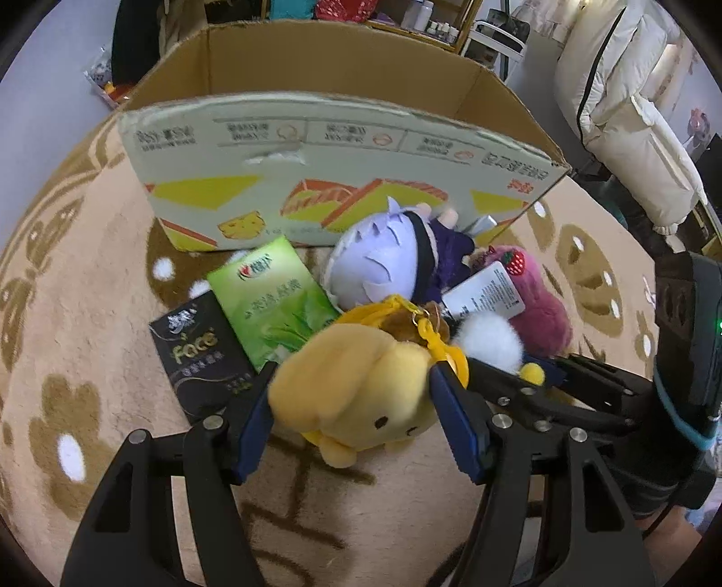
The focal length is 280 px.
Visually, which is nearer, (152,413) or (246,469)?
(246,469)

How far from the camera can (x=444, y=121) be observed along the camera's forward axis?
3.73 inches

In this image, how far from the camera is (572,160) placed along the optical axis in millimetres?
864

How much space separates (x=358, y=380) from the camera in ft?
0.296

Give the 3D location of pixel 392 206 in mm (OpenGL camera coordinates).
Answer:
(18, 44, -132)

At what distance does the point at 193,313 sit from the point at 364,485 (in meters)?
0.141

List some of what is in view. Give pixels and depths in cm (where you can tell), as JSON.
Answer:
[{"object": "yellow dog plush", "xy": [361, 388], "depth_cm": 9.2}, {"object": "black tissue pack", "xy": [198, 356], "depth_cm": 12.7}, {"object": "cardboard box", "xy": [325, 153], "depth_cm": 10.7}, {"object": "patterned beige rug", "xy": [81, 316]}, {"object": "green tissue pack", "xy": [275, 297], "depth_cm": 14.0}, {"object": "white padded coat", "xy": [632, 113]}]

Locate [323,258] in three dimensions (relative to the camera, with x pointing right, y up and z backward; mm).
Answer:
(-23, 25, -190)

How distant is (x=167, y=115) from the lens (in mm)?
67

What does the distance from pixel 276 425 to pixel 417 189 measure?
15.3 centimetres

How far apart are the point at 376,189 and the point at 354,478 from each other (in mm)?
163

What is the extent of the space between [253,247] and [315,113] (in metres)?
0.106

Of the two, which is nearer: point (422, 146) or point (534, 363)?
point (422, 146)

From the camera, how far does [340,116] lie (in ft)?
0.290

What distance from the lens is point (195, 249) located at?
0.159 meters

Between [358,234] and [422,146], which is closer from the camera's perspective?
[422,146]

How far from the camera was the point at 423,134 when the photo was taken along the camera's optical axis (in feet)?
0.333

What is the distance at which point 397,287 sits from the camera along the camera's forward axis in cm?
13.7
